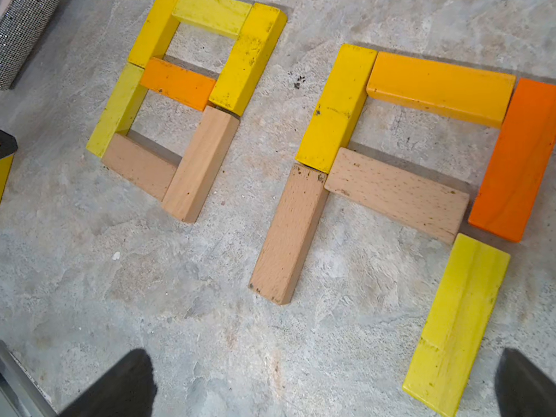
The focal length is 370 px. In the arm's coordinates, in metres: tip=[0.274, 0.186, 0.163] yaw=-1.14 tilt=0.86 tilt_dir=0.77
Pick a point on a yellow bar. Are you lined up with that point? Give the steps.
Yellow bar: at (455, 325)
Spot straight below the gripper: (408, 322)
Offset right in the image ≈ 0.028 m
Offset up in the image ≈ 0.000 m
Image right, in the arm's axes = (cos(yaw), sin(yaw)) = (cos(-1.14), sin(-1.14)) = (0.418, -0.909)
Image up, in the arm's axes = (-sin(yaw), cos(yaw)) = (0.909, 0.418)
Move = offset right · image right + offset up · image up = 0.028 · (0.418, -0.909) + 0.000 · (0.909, 0.418) = (0.012, -0.025) m
New position = tip + move = (0.274, 0.186) + (0.012, -0.025) = (0.286, 0.161) m
Length of the move = √(0.012² + (-0.025)²) = 0.028 m
Lined up (within 0.02 m)? 0.028 ≥ 0.02, so no
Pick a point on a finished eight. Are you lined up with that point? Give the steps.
Finished eight: at (179, 83)
Spot straight below the gripper: (408, 322)
Offset right in the image ≈ -0.191 m
Offset up in the image ≈ 0.183 m
Image right, in the arm's axes = (cos(yaw), sin(yaw)) = (cos(-1.14), sin(-1.14)) = (0.418, -0.909)
Image up, in the arm's axes = (-sin(yaw), cos(yaw)) = (0.909, 0.418)
Move = offset right · image right + offset up · image up = -0.191 · (0.418, -0.909) + 0.183 · (0.909, 0.418) = (0.087, 0.250) m
New position = tip + move = (0.274, 0.186) + (0.087, 0.250) = (0.361, 0.436) m
Length of the move = √(0.087² + 0.250²) = 0.265 m
Lined up (within 0.02 m)? 0.265 ≥ 0.02, so no
